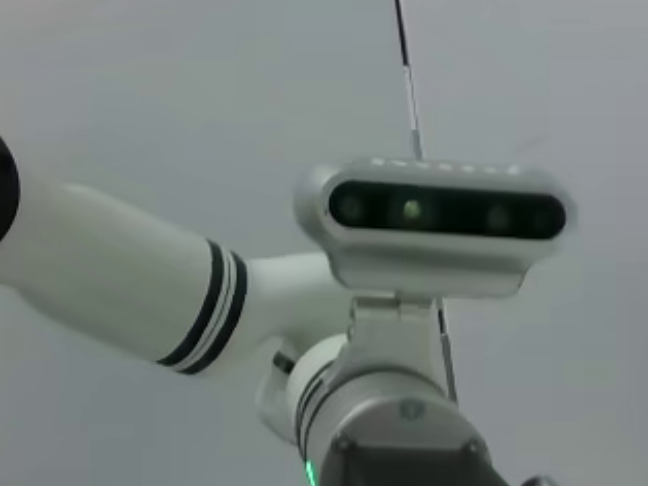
What distance separates the spot at pixel (214, 182) from the camera? I need it in millimetres. Tell me briefly. Maybe 727 mm.
Where along the depth axis is the spot at pixel (180, 56), counting from the camera? I need it in millimetres. Tell me briefly. That's 727 mm.
What's the z-distance of the spot at pixel (235, 458) from the camera? I need it in millimetres. Tell me briefly. 725 mm.
what is distance of the spot at pixel (217, 447) to the camera
I need it in millimetres. Tell me briefly. Close to 724 mm.
